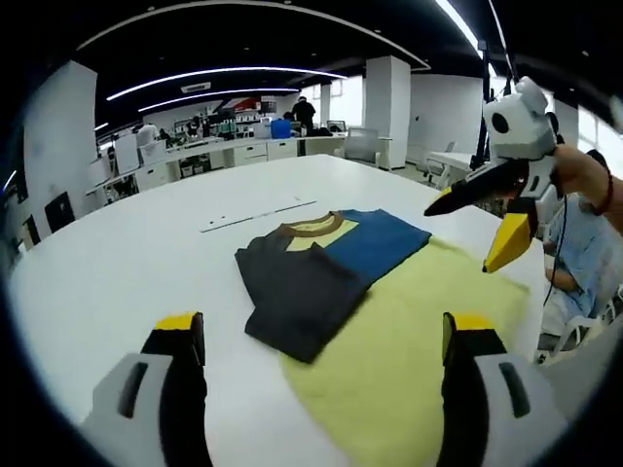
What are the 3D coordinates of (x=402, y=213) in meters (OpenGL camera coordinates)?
(0.201, 0.038, -0.477)

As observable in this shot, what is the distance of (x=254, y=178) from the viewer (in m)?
0.71

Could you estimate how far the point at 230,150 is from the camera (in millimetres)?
2133

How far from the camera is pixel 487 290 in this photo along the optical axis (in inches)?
9.23

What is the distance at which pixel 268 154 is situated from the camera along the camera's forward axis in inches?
88.35

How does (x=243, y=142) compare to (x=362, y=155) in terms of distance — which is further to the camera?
(x=362, y=155)

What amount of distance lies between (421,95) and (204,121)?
579.0 cm

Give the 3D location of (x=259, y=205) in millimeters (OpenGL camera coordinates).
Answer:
(-154, 58, -501)

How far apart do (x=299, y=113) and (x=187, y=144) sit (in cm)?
277.3

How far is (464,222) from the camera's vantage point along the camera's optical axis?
44.5 centimetres

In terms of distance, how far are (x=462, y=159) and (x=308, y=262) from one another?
2.29 m

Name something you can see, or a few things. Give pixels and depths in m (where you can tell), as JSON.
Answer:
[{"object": "white bench", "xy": [127, 263]}, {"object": "yellow-and-blue T-shirt", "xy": [389, 302], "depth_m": 0.238}]

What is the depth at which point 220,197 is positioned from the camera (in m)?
0.56

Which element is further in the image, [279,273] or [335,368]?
[279,273]

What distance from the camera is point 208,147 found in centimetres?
221.3

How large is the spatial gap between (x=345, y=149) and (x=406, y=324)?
291.0 centimetres

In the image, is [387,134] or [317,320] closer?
[317,320]

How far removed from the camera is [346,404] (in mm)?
131
